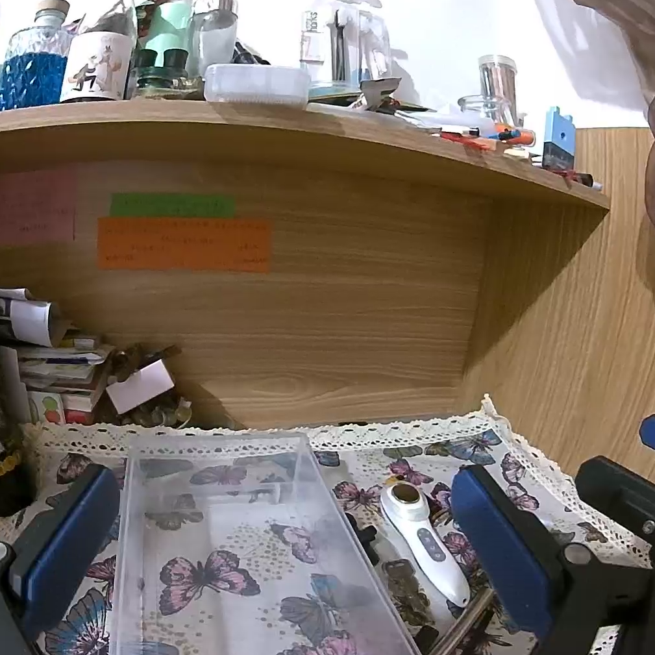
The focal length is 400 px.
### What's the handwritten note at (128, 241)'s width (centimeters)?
6.1 cm

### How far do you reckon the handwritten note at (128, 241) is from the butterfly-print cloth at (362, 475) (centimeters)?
38.2 cm

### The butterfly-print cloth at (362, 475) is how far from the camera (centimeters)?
43.6 cm

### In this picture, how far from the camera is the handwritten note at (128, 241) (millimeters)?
425 mm

